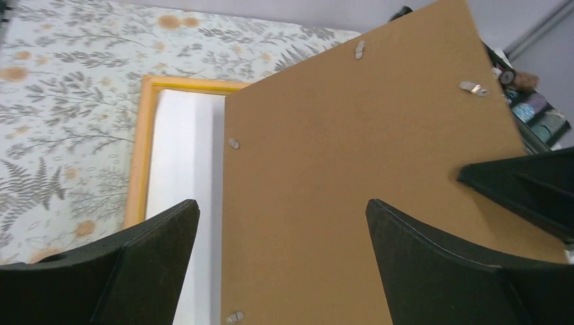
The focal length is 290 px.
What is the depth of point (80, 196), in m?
0.38
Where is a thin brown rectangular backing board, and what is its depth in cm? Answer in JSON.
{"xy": [351, 170], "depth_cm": 28.2}
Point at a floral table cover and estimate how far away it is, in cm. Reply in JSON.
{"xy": [68, 101], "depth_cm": 43.0}
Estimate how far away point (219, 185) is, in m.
0.43
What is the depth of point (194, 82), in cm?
48.7
